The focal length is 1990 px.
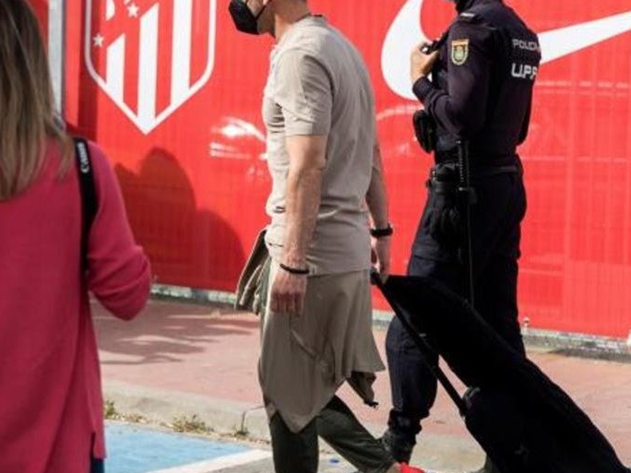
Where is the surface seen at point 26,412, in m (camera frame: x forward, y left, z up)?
(4.06, 0.59, -0.36)

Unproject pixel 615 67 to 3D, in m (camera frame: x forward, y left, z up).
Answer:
(9.93, -1.49, 0.84)

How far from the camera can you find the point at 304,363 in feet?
20.5

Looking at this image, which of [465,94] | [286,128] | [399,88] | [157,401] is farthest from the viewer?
[399,88]

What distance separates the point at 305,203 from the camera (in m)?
6.06

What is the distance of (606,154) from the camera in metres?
9.99

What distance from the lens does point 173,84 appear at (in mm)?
11556

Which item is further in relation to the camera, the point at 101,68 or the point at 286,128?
the point at 101,68

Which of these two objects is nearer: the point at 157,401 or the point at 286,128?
the point at 286,128

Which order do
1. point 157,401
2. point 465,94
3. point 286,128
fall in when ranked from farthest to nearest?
point 157,401 > point 465,94 > point 286,128

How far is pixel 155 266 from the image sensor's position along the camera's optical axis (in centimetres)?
1166

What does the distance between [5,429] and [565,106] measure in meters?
6.41

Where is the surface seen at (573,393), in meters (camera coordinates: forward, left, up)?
(9.12, -1.18, -0.72)

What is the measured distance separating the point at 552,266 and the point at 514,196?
285 centimetres

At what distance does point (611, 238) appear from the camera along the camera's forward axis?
10020mm

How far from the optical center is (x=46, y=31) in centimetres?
1211

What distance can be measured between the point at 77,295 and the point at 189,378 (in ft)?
17.1

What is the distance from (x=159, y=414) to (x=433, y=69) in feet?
7.36

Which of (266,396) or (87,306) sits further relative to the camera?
(266,396)

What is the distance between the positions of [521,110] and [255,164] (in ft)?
13.0

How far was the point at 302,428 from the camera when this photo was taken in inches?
243

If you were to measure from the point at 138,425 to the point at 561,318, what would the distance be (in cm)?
250

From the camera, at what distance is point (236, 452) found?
27.0 ft
